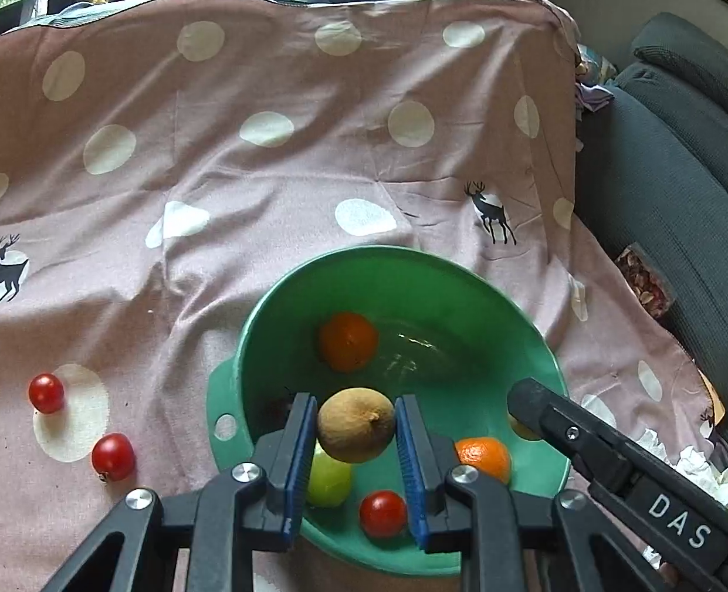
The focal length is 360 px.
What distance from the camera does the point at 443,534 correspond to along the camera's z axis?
6.2cm

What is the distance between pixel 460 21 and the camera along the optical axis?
1.463ft

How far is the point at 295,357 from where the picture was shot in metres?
0.237

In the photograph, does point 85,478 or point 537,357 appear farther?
point 537,357

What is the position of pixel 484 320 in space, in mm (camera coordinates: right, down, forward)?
(92, 18, 266)

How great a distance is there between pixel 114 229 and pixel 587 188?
71.7 centimetres

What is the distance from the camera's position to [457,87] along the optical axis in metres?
0.457

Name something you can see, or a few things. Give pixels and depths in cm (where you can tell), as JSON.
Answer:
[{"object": "pink cloth", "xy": [243, 183], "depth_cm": 36.5}, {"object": "orange", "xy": [348, 340], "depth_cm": 23.9}, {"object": "green fruit", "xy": [328, 479], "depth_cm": 18.0}, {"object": "green bowl", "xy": [400, 278], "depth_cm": 26.2}, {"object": "brown kiwi", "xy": [356, 425], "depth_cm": 10.5}, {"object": "grey sofa", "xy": [711, 214]}]

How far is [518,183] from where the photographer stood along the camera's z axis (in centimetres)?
48.9

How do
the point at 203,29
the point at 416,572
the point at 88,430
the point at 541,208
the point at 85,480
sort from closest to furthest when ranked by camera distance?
the point at 416,572
the point at 85,480
the point at 88,430
the point at 203,29
the point at 541,208

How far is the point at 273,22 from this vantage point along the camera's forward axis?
40.7cm

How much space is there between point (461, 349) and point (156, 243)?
268 mm

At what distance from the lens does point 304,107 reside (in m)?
0.434

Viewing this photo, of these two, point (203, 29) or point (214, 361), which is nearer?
point (214, 361)

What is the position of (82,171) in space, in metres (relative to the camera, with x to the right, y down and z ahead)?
(-0.320, -0.148, 0.300)

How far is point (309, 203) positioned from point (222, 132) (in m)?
0.152

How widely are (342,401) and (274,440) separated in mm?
27

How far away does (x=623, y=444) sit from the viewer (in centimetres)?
7.9
